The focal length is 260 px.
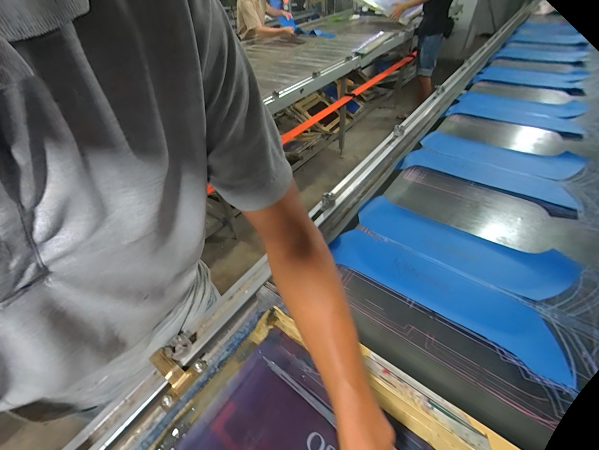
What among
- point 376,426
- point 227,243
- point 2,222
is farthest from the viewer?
point 227,243

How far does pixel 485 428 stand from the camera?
1.214 ft

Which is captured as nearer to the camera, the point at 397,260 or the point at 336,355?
the point at 336,355

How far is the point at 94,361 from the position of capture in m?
0.30

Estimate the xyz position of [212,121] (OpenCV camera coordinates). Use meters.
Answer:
(-0.072, -0.086, 0.214)

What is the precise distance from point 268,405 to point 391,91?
2.66m

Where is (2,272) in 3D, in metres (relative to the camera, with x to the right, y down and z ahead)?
(-0.186, 0.030, 0.162)

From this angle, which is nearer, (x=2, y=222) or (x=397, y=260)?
(x=2, y=222)

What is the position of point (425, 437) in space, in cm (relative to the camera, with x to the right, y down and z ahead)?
(19.0, 32.2, 39.0)

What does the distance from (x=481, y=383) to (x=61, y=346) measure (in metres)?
0.59

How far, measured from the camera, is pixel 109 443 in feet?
1.29

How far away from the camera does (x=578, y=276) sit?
21.75 inches

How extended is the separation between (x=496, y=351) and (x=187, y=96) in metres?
0.61

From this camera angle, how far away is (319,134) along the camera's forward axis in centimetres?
207.1

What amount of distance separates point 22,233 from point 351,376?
29.6cm

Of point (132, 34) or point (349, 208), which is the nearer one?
point (132, 34)

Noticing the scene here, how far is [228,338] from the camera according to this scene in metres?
0.49

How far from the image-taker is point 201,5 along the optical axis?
174 mm

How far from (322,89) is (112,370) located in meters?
2.57

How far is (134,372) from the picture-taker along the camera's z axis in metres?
0.44

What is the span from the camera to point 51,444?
3.373ft

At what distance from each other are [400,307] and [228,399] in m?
0.37

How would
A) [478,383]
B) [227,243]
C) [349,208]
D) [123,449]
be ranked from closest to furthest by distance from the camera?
[123,449] → [478,383] → [349,208] → [227,243]
